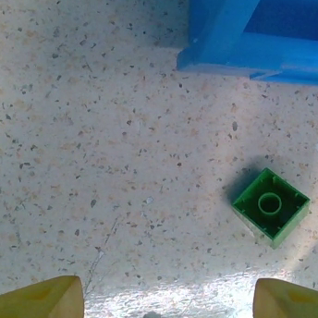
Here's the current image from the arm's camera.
the single-stud green lego at (270,206) left-right relation to gripper - right
remaining stroke from the jaw tips to the single-stud green lego at (270,206) - 10.9 cm
